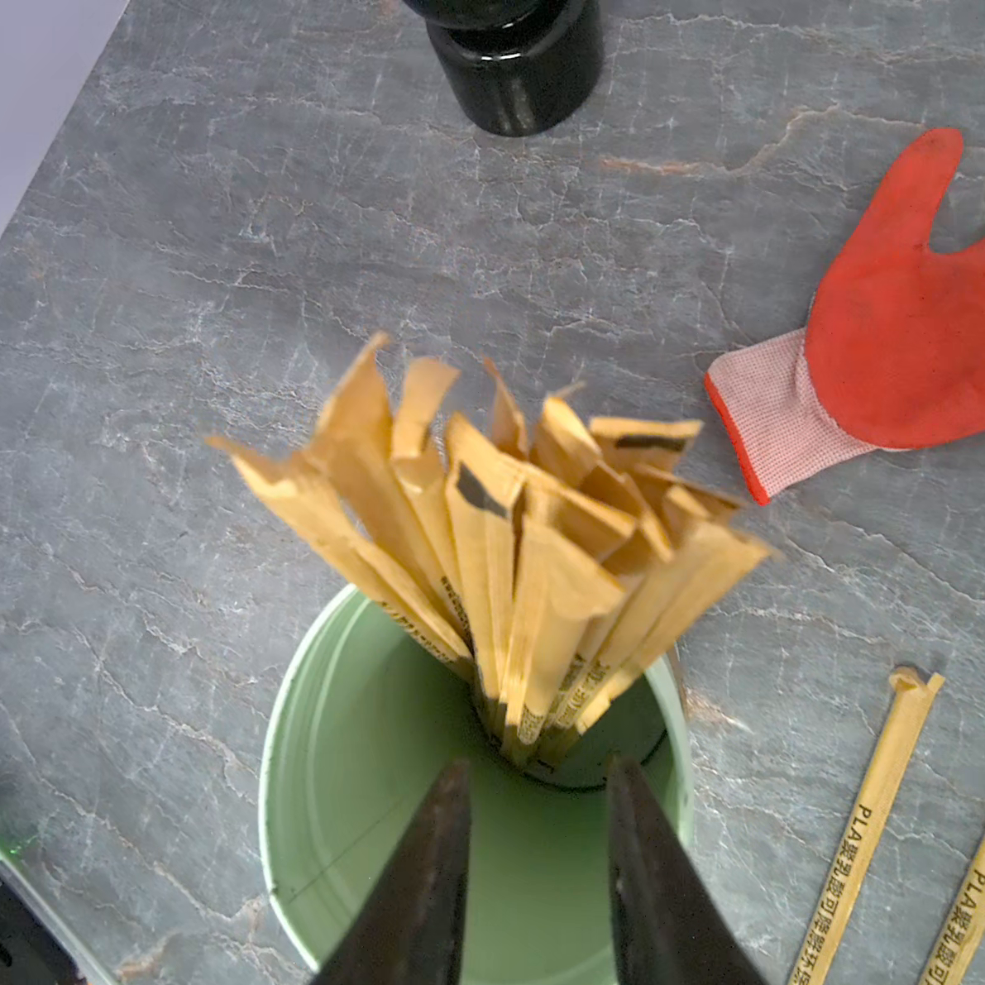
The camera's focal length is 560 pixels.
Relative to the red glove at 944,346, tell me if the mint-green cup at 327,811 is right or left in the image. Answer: Left.
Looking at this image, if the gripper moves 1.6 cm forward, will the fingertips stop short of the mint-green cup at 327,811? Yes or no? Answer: Yes.
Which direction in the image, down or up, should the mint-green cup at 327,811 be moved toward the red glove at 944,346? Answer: Up.
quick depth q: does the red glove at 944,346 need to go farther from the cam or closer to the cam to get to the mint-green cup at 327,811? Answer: Closer.
